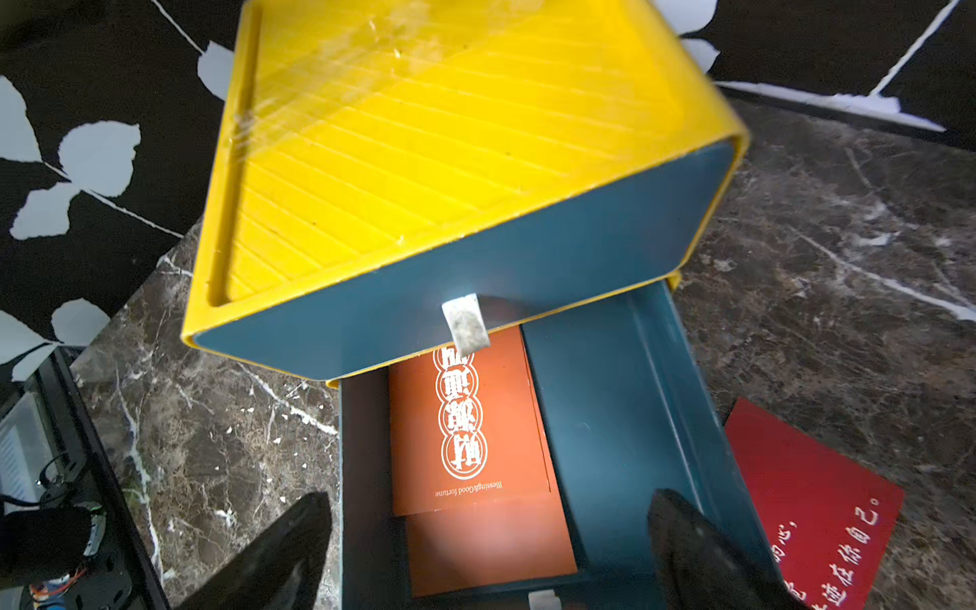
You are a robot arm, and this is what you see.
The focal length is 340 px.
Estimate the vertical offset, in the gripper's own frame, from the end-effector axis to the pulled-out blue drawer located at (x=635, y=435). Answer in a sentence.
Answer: For the arm to point straight at the pulled-out blue drawer located at (x=635, y=435), its up/down shift in the tool frame is 62 mm down.
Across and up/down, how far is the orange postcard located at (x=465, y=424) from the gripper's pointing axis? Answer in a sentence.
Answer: In the gripper's frame, pointing the fingers straight at the orange postcard located at (x=465, y=424) calls for a shift of 12 mm to the left and 73 mm down.
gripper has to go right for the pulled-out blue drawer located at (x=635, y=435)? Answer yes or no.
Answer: Yes
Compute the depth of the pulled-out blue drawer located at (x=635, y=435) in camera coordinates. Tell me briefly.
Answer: 201 mm, roughly.
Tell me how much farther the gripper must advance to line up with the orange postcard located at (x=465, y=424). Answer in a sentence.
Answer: The orange postcard located at (x=465, y=424) is 107 mm ahead.
